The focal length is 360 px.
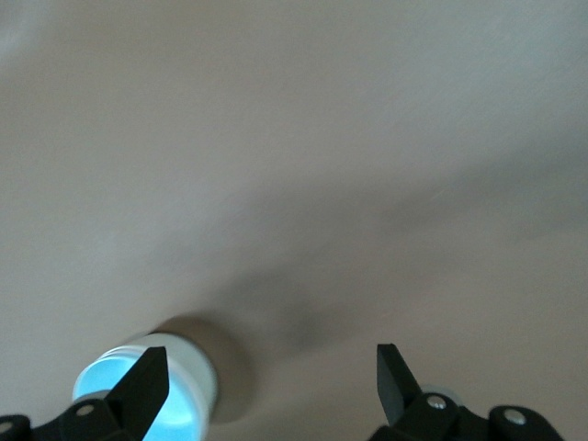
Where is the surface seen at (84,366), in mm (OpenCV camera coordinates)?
(-227, 154, 376)

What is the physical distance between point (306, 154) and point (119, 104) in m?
0.172

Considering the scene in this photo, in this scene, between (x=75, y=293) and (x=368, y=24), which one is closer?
(x=368, y=24)

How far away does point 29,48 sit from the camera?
12.36 inches

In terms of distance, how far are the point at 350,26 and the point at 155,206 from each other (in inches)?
8.63

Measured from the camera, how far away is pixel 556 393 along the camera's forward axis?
27.7cm

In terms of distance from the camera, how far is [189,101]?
0.295 m

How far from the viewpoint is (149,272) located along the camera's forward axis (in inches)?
13.14

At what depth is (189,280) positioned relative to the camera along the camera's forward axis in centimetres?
32.8

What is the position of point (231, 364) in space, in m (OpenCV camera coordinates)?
(-0.062, 0.136, 0.339)

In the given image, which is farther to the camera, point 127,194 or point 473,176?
point 127,194

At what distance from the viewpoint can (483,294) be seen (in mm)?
274

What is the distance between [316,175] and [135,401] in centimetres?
20.4

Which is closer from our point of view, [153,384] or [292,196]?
[153,384]

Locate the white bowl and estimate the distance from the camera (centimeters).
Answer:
[199, 378], 30.7 centimeters

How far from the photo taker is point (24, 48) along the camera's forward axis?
1.034 feet

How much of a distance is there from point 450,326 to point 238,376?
0.199 m

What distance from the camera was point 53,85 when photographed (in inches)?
12.50
